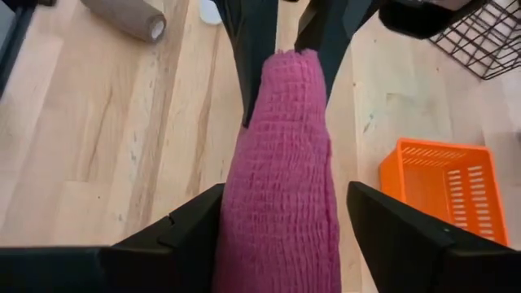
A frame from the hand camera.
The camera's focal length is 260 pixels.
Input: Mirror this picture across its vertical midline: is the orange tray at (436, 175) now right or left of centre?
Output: left
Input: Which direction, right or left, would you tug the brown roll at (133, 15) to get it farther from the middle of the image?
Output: left
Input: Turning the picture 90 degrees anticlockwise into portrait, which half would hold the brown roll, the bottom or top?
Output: bottom
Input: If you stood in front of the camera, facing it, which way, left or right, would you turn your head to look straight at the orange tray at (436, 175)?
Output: left
